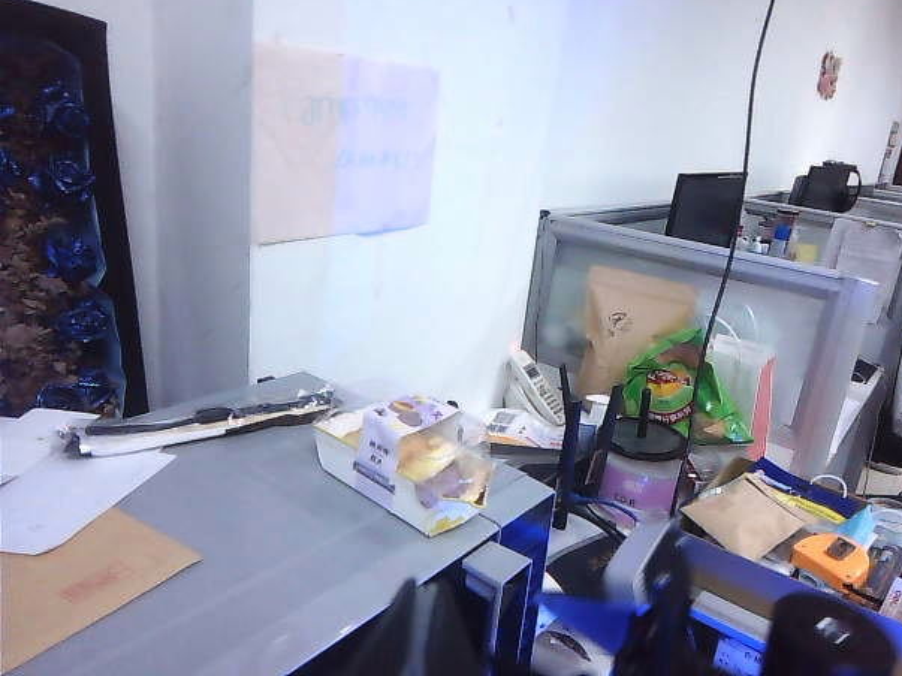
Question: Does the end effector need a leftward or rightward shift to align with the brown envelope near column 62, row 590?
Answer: left

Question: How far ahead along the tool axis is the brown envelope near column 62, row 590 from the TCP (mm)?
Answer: 189mm

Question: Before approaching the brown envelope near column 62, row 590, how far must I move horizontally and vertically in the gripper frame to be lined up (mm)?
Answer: 230mm to the left, 234mm down

